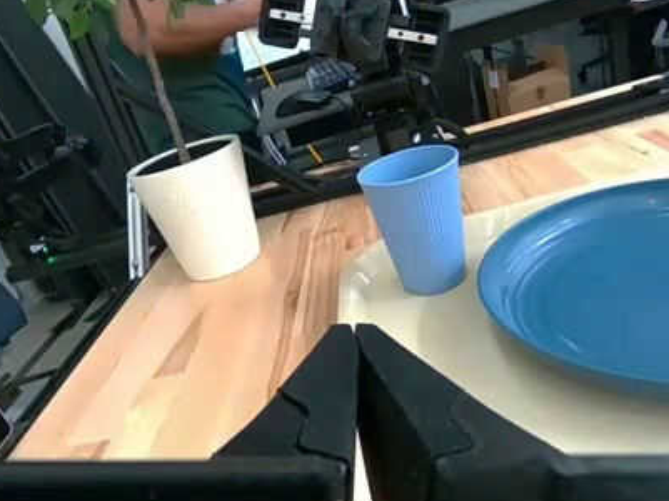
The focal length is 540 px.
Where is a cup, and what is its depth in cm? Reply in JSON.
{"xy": [409, 182], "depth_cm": 40.4}
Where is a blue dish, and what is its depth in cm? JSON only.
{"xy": [658, 283], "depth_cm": 37.6}
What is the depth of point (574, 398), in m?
0.309
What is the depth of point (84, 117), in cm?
308.3
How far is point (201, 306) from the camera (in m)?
0.576
